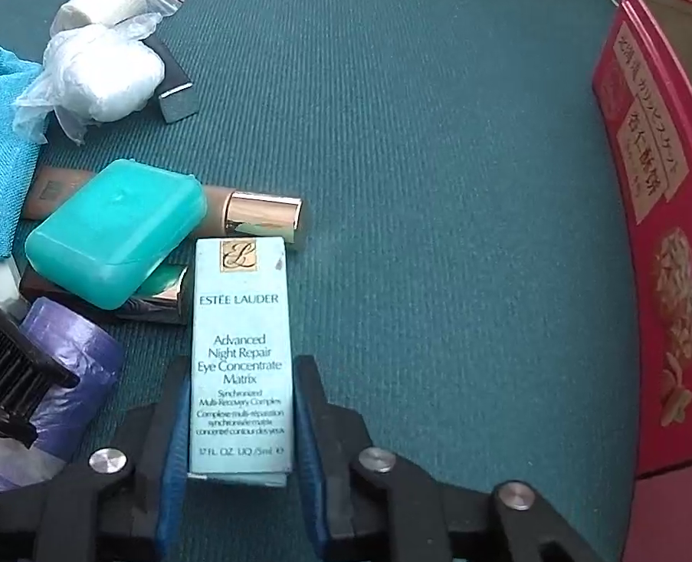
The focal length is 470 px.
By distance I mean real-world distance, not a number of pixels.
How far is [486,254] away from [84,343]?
13.0cm

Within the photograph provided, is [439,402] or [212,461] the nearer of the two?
[212,461]

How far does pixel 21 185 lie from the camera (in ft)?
0.476

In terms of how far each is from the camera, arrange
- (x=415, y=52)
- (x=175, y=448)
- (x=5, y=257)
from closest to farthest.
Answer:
(x=175, y=448)
(x=5, y=257)
(x=415, y=52)

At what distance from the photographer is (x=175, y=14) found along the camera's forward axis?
9.25 inches

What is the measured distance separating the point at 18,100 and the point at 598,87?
26.7 centimetres

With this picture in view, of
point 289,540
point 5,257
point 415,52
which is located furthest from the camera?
point 415,52

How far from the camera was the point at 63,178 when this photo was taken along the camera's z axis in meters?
0.163

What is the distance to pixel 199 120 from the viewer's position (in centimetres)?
18.9

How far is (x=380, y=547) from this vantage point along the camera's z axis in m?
0.070

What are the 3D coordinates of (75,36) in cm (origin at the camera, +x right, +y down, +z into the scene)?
(-11.5, -10.9, 16.3)

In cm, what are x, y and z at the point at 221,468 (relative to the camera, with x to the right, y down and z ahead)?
(-2.7, 4.4, 10.1)

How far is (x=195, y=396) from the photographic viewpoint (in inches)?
4.19

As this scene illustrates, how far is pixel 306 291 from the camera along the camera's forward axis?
5.94 inches

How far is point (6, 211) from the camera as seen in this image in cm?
13.7

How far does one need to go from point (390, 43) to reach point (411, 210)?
10.6 centimetres

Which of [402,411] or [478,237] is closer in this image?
[402,411]

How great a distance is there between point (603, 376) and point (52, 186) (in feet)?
0.712

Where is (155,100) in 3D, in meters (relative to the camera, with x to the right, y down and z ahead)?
(-0.078, -0.076, 0.176)

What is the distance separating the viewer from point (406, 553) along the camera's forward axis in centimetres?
6.2

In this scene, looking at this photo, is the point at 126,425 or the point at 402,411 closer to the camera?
the point at 126,425

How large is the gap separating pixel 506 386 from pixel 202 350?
0.296ft

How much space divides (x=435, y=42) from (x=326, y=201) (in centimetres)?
11.9
